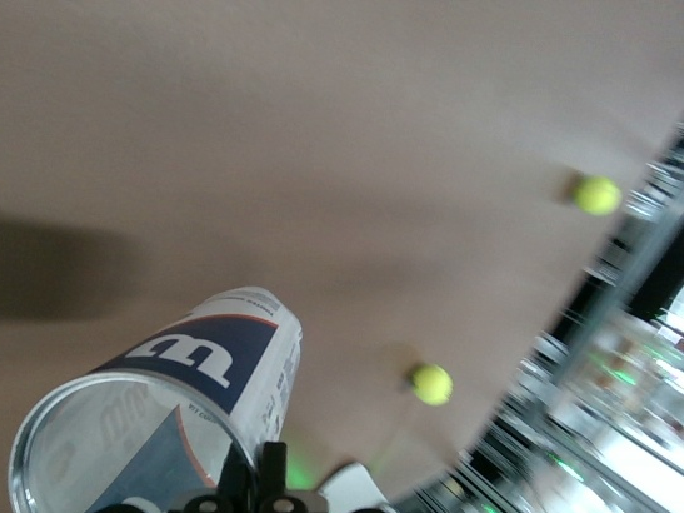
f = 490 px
Width of the tennis ball at [432, 384] please.
1) 1.4 centimetres 2) 4.3 centimetres 3) 2.4 centimetres 4) 7.6 centimetres
4
Roughly how far is the tennis ball at [432, 384] from the can at [140, 432] in the actual scene?
1) 71.1 centimetres 2) 38.2 centimetres
1
Nearer to camera: the can, or the tennis ball at [432, 384]?
1) the tennis ball 2) the can
2
